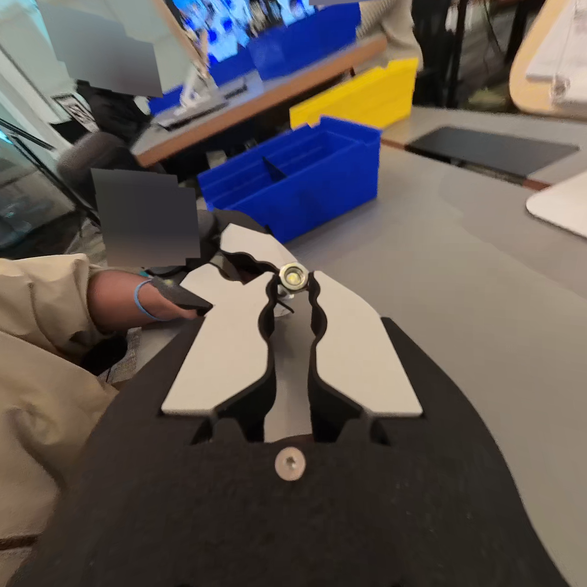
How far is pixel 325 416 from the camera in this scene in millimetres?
74

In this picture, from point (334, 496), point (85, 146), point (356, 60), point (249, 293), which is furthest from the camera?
point (356, 60)

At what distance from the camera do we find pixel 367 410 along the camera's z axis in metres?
0.063

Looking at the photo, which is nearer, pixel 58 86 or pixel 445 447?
pixel 445 447

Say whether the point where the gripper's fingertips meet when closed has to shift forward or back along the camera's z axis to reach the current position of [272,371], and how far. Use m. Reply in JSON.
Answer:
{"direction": "back", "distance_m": 0.068}

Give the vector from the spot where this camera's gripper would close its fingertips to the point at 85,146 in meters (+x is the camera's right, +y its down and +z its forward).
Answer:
(-0.128, -0.081, 0.009)

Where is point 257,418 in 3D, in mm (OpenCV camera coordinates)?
(-11, 38, 75)

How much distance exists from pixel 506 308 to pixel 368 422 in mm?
255

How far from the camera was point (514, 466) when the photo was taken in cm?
16.6

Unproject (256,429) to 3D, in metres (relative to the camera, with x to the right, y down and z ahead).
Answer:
(-0.036, 0.130, 0.235)

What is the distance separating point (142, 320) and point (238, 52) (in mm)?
1537

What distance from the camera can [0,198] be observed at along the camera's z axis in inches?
122.89

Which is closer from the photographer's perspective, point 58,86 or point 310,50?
point 310,50

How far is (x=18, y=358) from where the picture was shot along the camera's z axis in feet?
0.906

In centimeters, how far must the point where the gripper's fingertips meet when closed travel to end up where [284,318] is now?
17.7

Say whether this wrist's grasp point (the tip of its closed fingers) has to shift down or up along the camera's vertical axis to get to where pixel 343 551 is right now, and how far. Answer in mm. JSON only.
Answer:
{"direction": "down", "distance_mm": 50}

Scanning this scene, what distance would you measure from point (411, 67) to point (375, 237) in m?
0.480

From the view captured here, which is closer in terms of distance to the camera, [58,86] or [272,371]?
[272,371]

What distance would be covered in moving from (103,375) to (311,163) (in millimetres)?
750

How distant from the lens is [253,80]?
3.082ft

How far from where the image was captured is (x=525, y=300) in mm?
234

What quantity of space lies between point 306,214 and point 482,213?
240mm

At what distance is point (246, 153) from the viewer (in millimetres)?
490

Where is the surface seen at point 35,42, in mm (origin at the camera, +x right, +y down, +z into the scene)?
(-3368, -3288, 3220)

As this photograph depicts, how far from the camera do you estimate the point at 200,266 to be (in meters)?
0.194

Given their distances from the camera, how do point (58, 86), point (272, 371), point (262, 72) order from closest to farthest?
point (272, 371)
point (262, 72)
point (58, 86)

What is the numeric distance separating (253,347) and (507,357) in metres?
0.236
